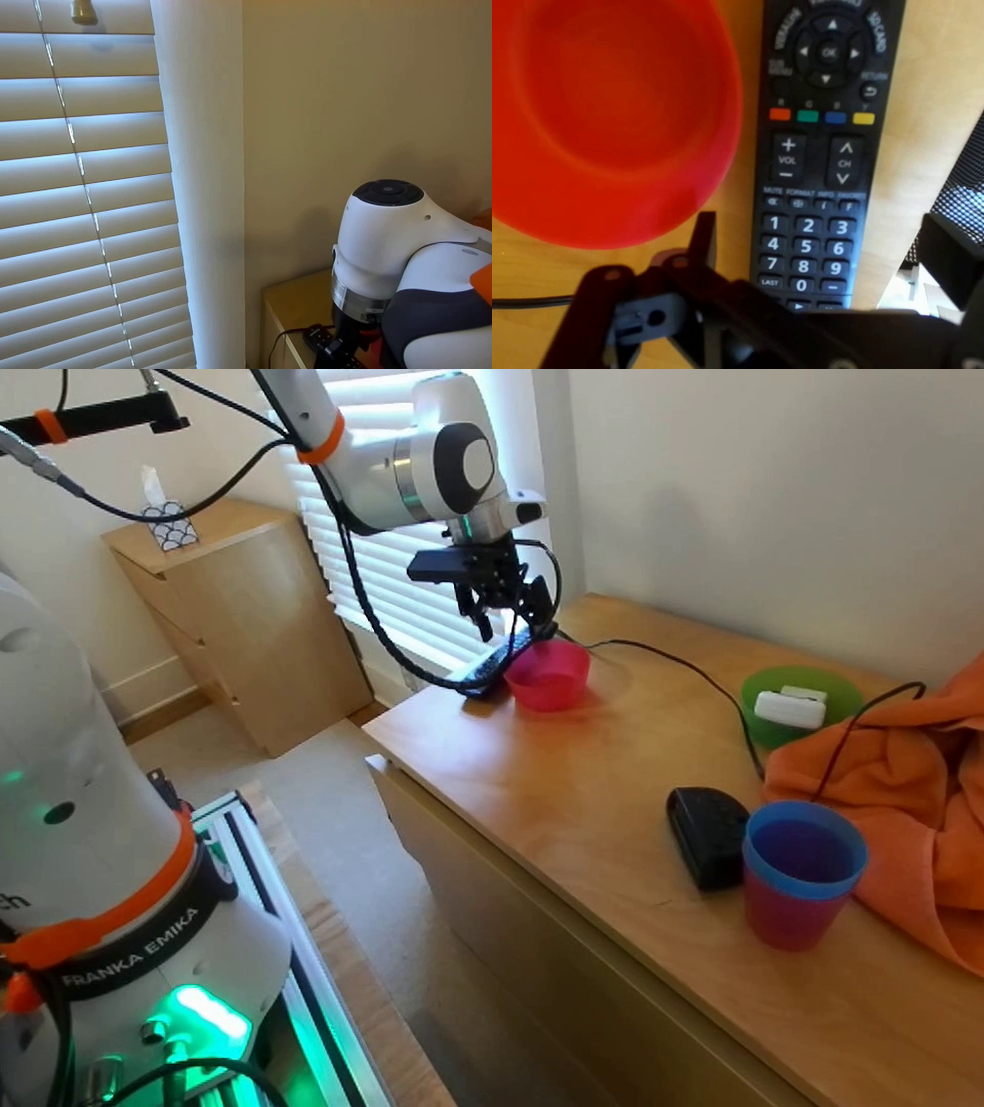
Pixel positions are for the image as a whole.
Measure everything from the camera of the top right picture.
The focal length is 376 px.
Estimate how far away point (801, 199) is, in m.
0.16
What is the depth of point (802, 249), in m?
0.17
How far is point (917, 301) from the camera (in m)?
0.46
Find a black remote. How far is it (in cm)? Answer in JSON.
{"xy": [819, 127], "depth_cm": 14.7}
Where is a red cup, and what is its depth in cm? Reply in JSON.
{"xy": [619, 113], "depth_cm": 17.3}
